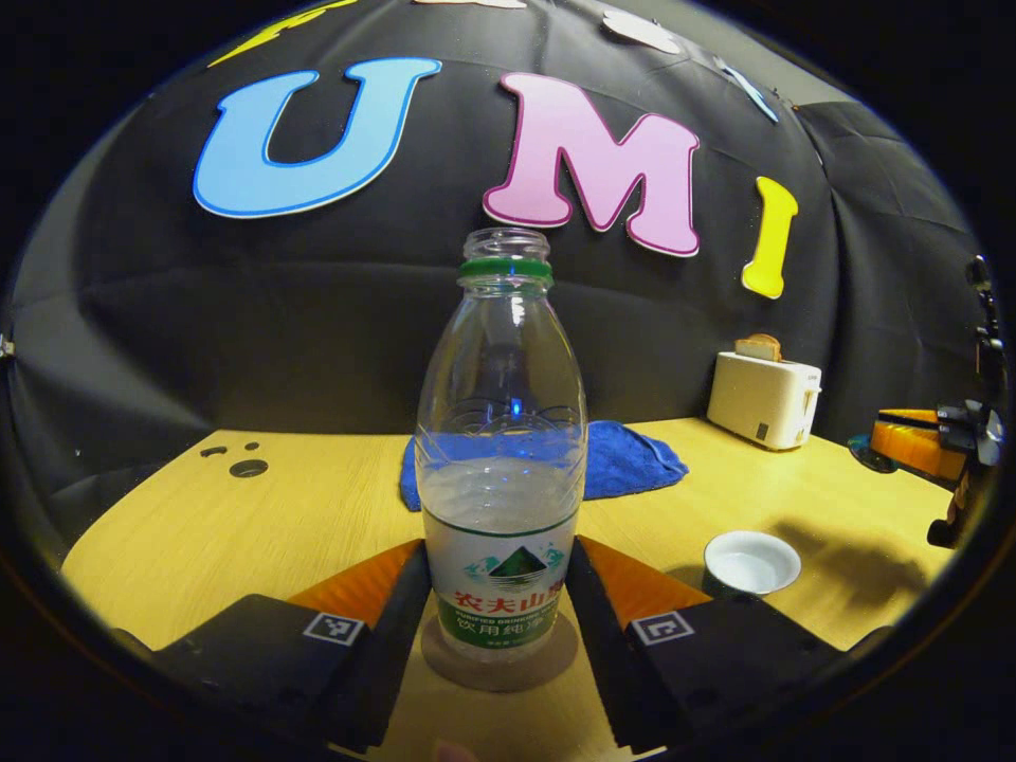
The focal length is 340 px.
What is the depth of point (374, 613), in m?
0.078
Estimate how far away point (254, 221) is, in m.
0.294
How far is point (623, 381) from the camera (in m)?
0.521
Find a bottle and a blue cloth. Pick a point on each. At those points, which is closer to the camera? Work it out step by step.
Bottle: pixel (502, 432), depth: about 9.6 cm
Blue cloth: pixel (633, 461), depth: about 39.1 cm
Comparison: 9.6 < 39.1
Closer to the camera: bottle
